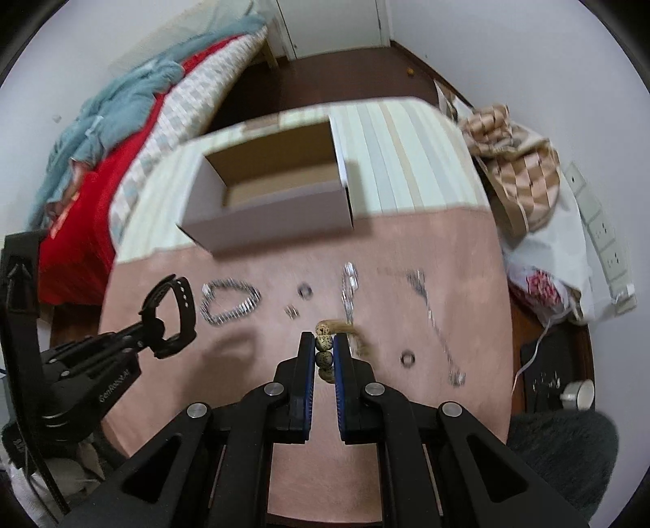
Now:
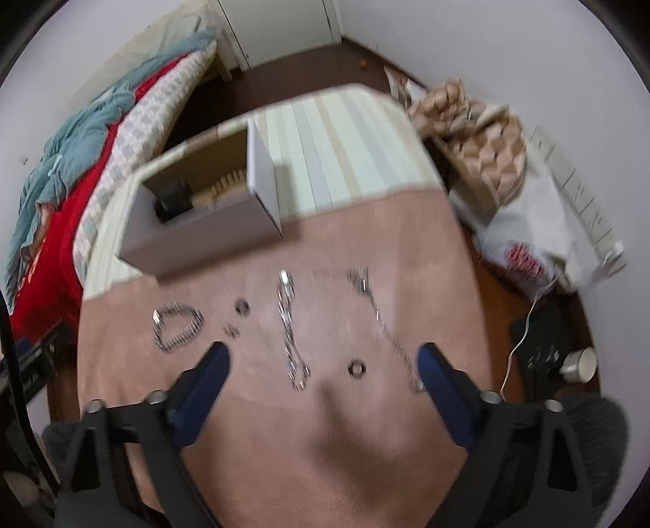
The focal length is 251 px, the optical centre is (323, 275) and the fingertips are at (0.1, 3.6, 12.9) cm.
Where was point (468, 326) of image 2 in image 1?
[501, 336]
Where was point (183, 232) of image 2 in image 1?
[256, 212]
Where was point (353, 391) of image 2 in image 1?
[403, 378]
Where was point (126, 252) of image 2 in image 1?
[188, 223]
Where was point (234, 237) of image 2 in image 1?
[306, 225]
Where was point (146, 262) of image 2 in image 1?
[206, 235]
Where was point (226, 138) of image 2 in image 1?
[301, 127]
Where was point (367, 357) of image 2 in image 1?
[418, 350]
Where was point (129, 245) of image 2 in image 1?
[195, 217]
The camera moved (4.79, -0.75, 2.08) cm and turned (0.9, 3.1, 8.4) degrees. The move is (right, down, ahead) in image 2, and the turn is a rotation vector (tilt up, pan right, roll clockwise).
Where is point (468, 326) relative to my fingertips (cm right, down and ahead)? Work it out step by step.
Same point in image 1: (501, 336)
Lens distortion: too large to triangulate
Depth ≈ 18.3 cm
Right of the camera ≈ 12.3 cm
Down from the camera ≈ 4.3 cm
Offset = (right, down, depth) - fingertips = (12.3, 4.3, 18.3) - (0.1, 3.6, 12.9) = (12.2, 0.7, 5.4) cm
Would closing now pinch that exact spot? no
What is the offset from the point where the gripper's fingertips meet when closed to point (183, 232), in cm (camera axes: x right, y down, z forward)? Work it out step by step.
Same point in image 1: (256, 212)
Lens distortion: too large to triangulate
Depth ≈ 20.8 cm
Right of the camera ≈ -13.2 cm
Down from the camera ≈ -4.1 cm
Offset = (right, down, depth) - fingertips = (-13.2, -4.1, 20.8) - (0.1, 3.6, 12.9) = (-13.3, -7.7, 7.9) cm
Would closing now pinch that exact spot? no
